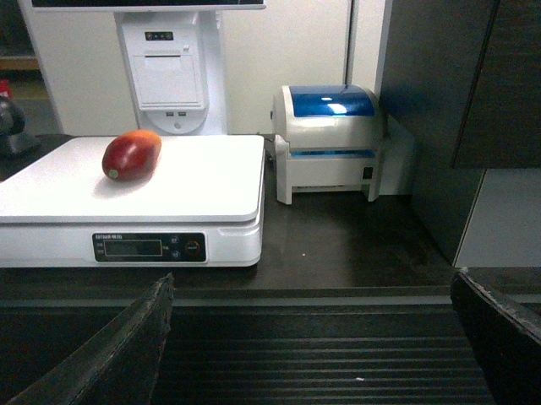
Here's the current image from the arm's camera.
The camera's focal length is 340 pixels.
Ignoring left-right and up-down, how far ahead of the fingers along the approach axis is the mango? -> 31.7 cm
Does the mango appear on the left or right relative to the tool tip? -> Left
